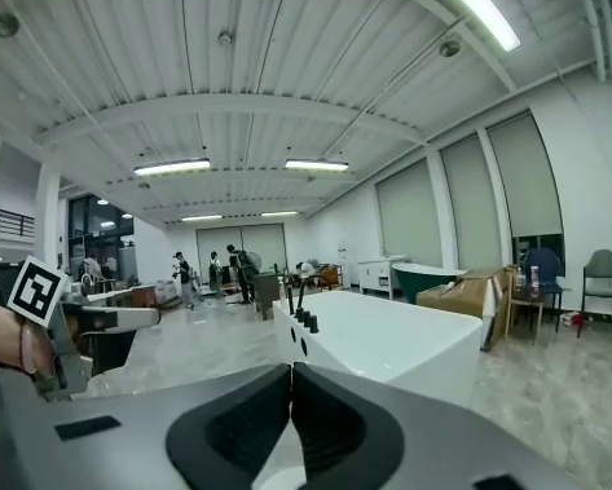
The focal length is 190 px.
nearest to cam (pixel (230, 305)|pixel (119, 345)) ... pixel (119, 345)
viewer distance to pixel (321, 160) ... 11.0 feet
true distance pixel (273, 118) to pixel (368, 248) ... 11.7 feet
deeper of pixel (273, 118) and pixel (368, 248) ... pixel (368, 248)
camera-to-pixel (303, 171) distance ... 13.8 feet
pixel (432, 132) camera distance ... 9.0 feet
